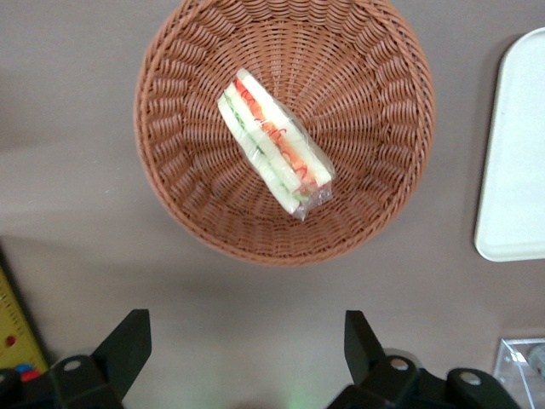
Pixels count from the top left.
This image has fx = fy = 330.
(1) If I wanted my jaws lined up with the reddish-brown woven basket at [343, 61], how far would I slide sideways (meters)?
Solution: 0.083 meters to the right, more or less.
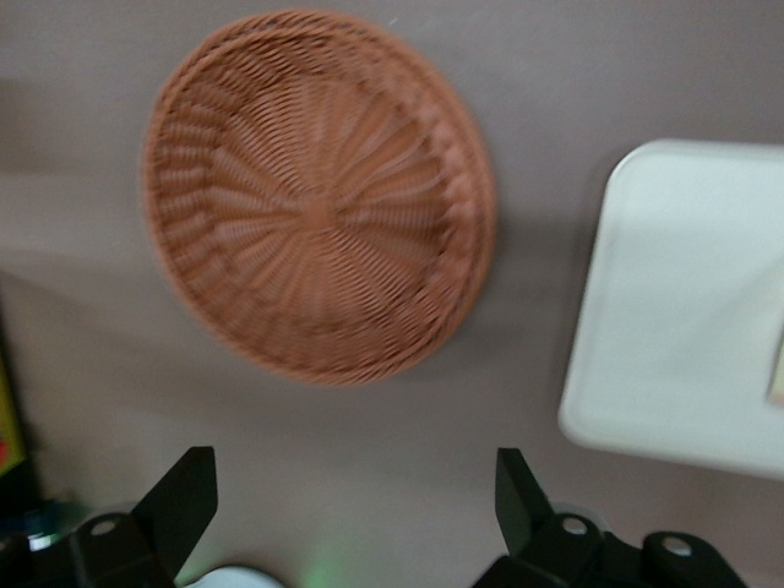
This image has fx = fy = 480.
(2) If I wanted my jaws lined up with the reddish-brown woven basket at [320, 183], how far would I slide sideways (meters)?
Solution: 0.050 meters to the left, more or less.
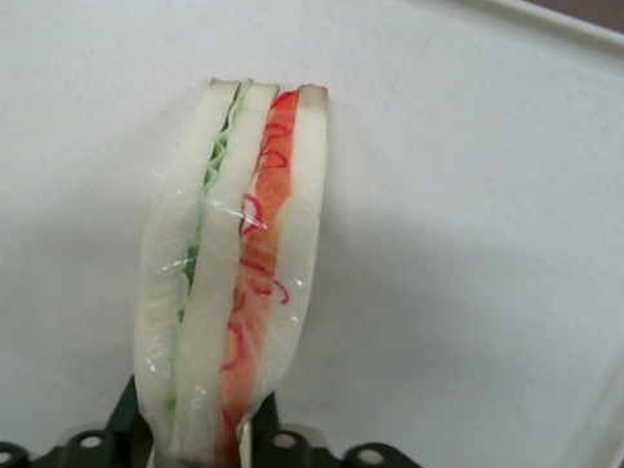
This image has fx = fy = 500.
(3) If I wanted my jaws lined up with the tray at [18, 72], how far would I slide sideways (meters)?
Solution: 0.076 meters to the left, more or less.
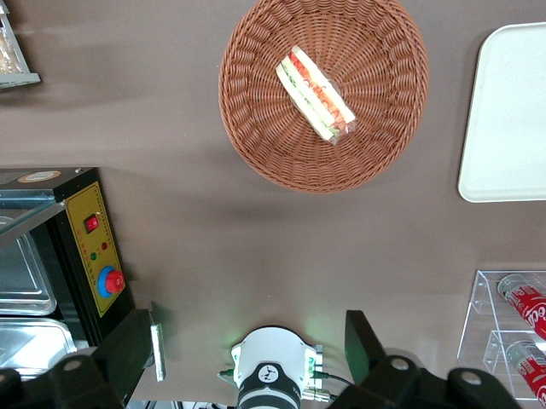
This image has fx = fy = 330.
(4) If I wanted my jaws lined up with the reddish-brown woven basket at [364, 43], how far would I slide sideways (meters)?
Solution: 0.142 meters to the right, more or less.
